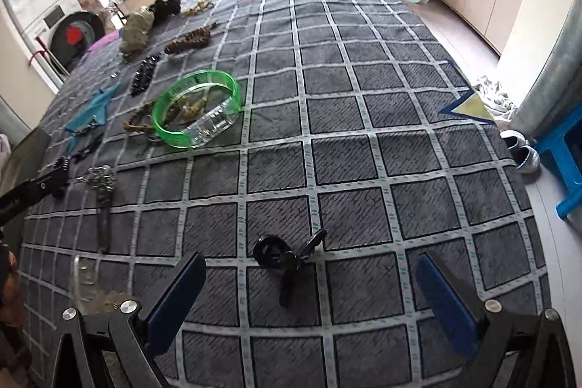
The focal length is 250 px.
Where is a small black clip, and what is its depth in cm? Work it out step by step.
Pixel: (272, 252)
Edge pixels: (255, 242), (300, 266)
Size in pixels = sqrt((300 - 255)**2 + (266 - 242)**2) = 51 px
Actual size ~ 2.4 cm
Depth = focal length * actual size / size in pixels = 250 * 2.4 / 51 = 11.8 cm
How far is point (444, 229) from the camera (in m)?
0.123
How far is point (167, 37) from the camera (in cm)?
29.0
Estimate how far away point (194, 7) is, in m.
0.348
